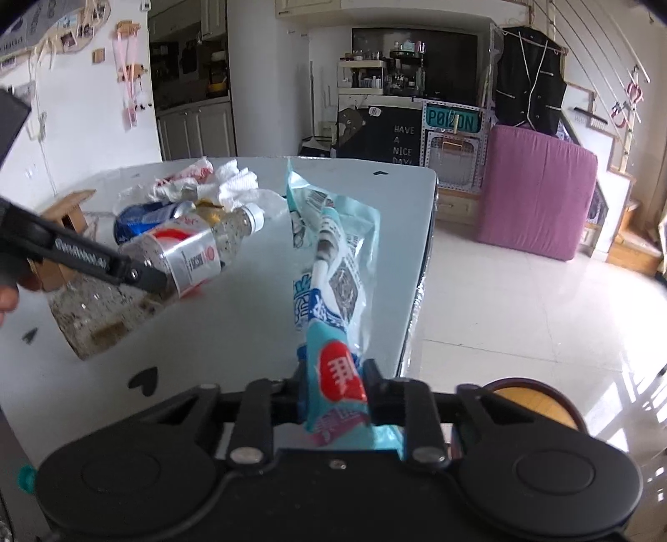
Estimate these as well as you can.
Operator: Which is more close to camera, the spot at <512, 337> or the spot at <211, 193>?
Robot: the spot at <211, 193>
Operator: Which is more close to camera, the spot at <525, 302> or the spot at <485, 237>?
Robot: the spot at <525, 302>
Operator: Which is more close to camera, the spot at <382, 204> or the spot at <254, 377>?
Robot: the spot at <254, 377>
